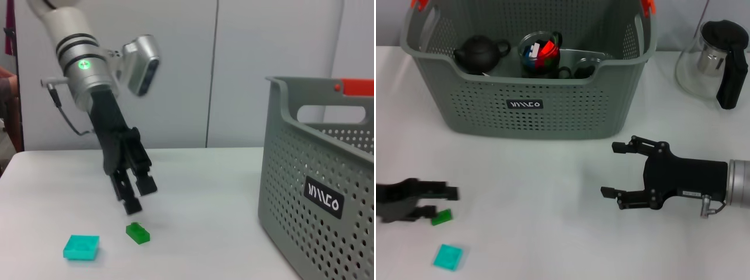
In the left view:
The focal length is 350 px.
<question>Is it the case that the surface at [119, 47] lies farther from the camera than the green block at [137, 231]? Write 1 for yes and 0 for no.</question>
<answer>1</answer>
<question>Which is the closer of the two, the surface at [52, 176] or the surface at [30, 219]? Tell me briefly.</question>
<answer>Should be the surface at [30, 219].</answer>
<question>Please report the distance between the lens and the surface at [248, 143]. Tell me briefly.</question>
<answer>Depth: 86.6 centimeters.</answer>
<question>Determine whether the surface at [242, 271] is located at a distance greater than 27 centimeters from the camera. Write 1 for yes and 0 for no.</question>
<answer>1</answer>
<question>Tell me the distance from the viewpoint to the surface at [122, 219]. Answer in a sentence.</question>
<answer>I'd estimate 47.5 centimeters.</answer>
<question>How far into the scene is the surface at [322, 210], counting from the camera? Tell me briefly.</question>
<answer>Depth: 32.9 centimeters.</answer>
